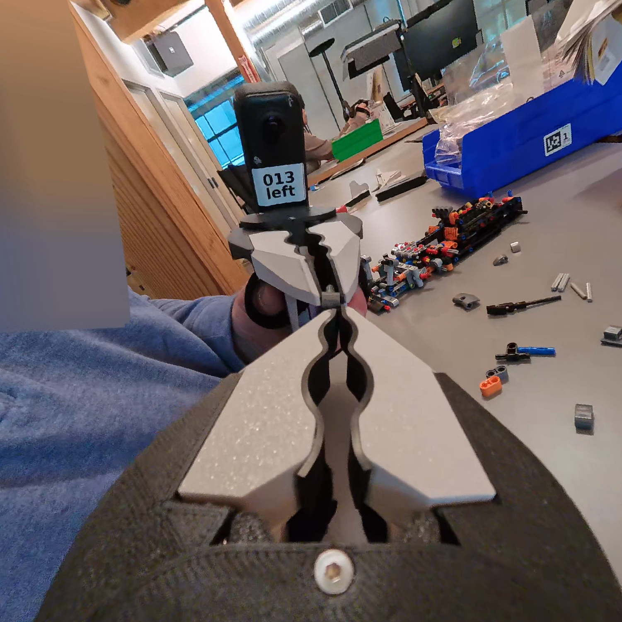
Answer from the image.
### Let me know the depth of point (x=250, y=252). Use centimetres. A rough figure will do.
20

### From where this photo was taken, how far away is point (x=149, y=70), in centimetres? A rough figure will do.
514

### Which object, point (x=257, y=193) or point (x=109, y=504), has more distance to the camera?
point (x=257, y=193)

### For this image, determine the depth of point (x=119, y=137). Use centimetres. A rough figure will do.
68

### Kindly provide the distance between point (x=119, y=137) and point (x=149, y=70). Use centimetres. A rough figure will do.
565

### Say how far point (x=302, y=349) is from point (x=257, y=193). Use centimetres. A rough figure will do.
20

